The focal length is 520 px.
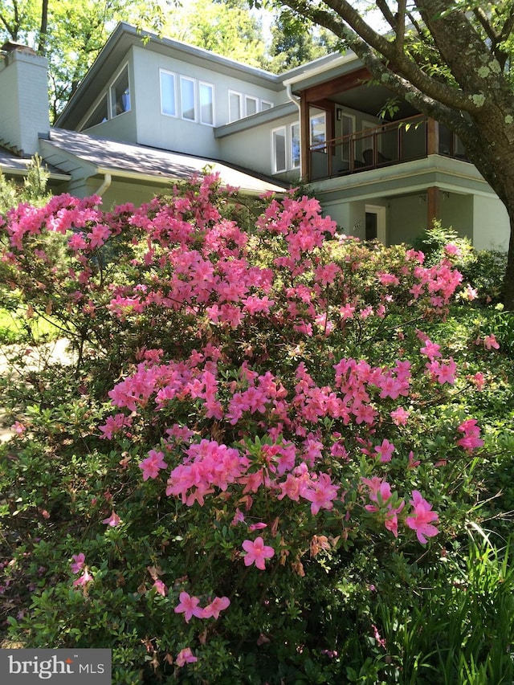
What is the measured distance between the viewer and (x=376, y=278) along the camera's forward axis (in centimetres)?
345

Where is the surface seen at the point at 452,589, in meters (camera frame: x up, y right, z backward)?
(-1.02, 0.81, -2.15)

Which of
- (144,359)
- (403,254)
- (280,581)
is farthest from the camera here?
(403,254)

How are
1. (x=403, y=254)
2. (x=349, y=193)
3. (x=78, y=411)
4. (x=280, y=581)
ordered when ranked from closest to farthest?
(x=280, y=581) < (x=78, y=411) < (x=403, y=254) < (x=349, y=193)

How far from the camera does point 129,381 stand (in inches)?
85.2

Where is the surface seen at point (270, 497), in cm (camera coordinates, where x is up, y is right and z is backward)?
(-51, 4, -171)

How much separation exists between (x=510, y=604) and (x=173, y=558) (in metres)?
1.29

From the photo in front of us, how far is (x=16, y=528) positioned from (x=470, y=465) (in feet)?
7.66

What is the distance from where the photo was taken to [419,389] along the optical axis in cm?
238

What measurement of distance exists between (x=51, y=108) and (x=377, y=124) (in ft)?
66.5

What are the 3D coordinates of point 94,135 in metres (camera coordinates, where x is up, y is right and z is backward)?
(6.69, -5.25, -16.91)

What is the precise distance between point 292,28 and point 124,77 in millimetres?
11581

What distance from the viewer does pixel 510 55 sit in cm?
704

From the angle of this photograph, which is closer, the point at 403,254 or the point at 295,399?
the point at 295,399

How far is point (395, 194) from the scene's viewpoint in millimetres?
14266

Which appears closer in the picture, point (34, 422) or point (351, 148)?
point (34, 422)

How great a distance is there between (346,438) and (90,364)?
1.67 meters

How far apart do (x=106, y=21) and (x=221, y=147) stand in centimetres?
1480

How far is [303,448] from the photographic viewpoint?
2016mm

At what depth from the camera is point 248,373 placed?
215cm

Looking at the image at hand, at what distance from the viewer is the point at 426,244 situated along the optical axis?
1046cm

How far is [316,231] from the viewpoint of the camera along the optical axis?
112 inches

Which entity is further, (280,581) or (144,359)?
(144,359)
